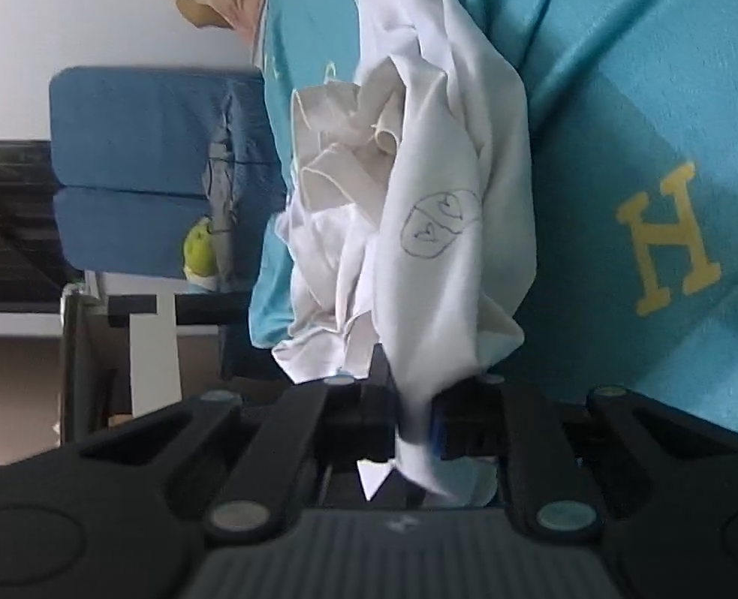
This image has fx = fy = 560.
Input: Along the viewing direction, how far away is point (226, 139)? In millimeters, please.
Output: 1257
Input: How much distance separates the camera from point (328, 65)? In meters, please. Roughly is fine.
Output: 0.57
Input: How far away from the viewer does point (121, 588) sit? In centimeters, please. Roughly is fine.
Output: 5
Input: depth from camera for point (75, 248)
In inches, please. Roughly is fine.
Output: 63
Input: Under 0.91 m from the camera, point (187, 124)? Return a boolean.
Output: False
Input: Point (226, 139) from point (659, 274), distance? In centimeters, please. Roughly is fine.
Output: 122
